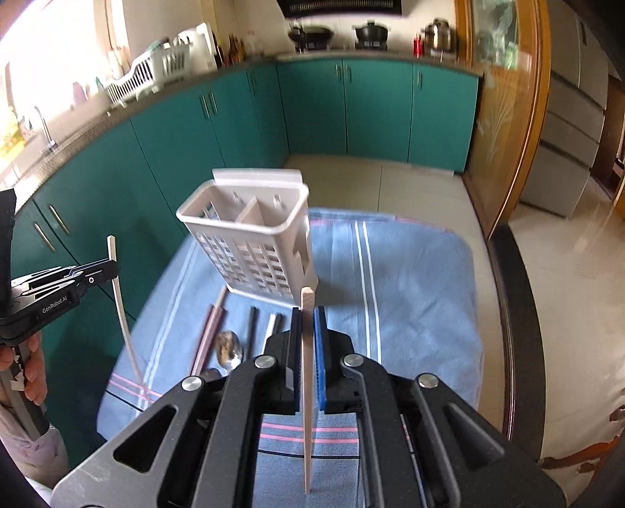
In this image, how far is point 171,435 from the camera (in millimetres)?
42

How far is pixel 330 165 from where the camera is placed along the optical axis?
1614 mm

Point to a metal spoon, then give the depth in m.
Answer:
[229, 347], 0.287 m

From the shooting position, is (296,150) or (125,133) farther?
(296,150)

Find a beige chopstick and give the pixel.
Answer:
[307,375]

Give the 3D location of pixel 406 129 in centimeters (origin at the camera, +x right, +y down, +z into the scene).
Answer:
(63.7, -81.0, 133.4)

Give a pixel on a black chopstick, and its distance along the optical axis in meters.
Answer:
(253, 324), 0.329 meters

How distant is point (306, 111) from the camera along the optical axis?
143.1cm

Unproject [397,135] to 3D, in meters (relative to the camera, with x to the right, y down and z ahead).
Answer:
(0.586, -0.785, 1.383)

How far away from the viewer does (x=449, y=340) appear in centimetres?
27.2

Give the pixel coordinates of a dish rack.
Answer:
(152, 70)

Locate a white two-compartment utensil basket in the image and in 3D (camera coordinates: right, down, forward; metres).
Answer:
[254, 242], at (-0.054, -0.011, 0.235)

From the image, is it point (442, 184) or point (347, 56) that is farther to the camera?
point (442, 184)

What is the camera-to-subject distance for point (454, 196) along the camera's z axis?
129.7 cm

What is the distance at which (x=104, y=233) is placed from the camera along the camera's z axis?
500mm

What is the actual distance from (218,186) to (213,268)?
0.170m

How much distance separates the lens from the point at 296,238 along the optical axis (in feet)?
0.791

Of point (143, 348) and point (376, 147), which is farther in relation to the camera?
point (376, 147)

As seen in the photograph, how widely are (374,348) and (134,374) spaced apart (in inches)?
14.60

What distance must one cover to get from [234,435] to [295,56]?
168.8 centimetres

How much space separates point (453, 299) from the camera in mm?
309

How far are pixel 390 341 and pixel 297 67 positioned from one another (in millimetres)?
1598
